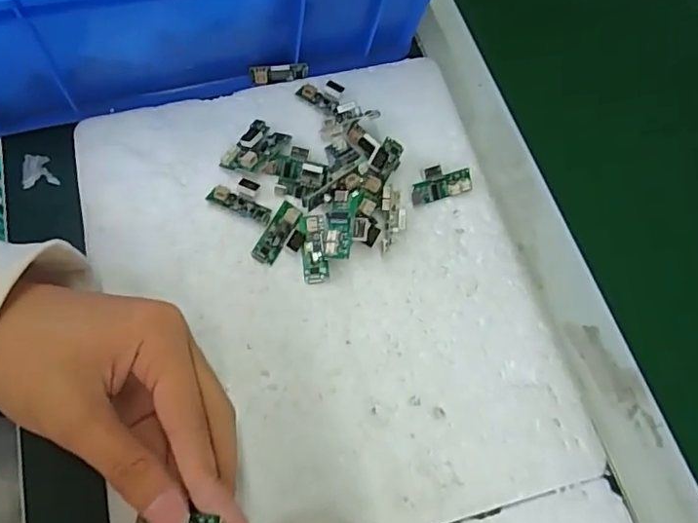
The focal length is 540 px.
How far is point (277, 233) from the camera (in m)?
0.320
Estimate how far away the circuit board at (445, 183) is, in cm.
33.9
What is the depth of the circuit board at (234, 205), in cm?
32.8
